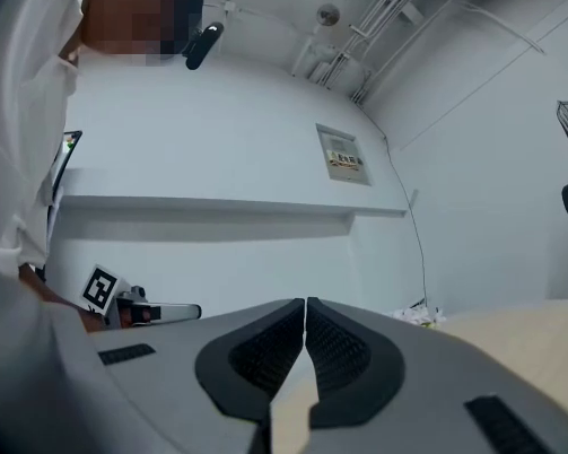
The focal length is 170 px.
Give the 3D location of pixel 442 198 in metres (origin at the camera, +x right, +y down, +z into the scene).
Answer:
(1.370, -0.238, 1.112)

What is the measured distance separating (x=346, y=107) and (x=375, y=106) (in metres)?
0.477

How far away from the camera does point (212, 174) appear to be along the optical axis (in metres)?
0.815

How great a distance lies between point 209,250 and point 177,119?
2.581 ft

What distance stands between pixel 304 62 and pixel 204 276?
219.0cm

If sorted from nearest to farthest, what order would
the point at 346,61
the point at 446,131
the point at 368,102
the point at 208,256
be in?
1. the point at 208,256
2. the point at 446,131
3. the point at 346,61
4. the point at 368,102

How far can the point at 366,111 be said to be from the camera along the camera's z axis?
1849 mm

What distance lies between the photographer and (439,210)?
3.731 ft

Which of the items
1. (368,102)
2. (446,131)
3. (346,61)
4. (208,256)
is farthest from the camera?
(368,102)

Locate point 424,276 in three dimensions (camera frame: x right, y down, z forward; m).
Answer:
(1.232, 0.467, 1.212)

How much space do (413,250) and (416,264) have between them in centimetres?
13.7

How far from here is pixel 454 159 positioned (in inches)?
38.03

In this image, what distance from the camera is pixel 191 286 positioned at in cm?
76.6

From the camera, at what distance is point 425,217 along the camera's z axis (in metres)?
1.272

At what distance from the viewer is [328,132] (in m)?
1.372

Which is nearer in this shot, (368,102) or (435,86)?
(435,86)

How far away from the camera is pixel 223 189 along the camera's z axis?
0.809 m

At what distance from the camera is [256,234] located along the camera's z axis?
0.963 m

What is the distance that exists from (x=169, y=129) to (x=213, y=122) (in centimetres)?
26.2

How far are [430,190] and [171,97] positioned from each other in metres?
2.196

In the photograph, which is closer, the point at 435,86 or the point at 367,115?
the point at 435,86

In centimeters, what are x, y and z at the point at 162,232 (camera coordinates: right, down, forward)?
(-61.2, 3.2, 79.2)

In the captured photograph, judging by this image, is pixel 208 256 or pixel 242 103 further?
pixel 242 103
